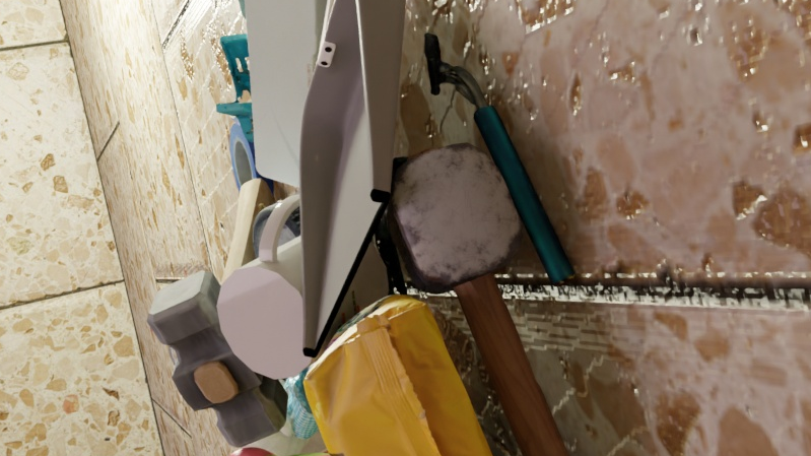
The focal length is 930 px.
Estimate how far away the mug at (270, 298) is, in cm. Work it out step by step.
Edge pixels: (277, 204), (289, 377)
Actual size ≈ 11.3 cm
Size in pixels = sqrt((289 - 277)^2 + (377 - 204)^2) = 173 px
Depth = focal length * actual size / size in pixels = 930 * 11.3 / 173 = 60.7 cm
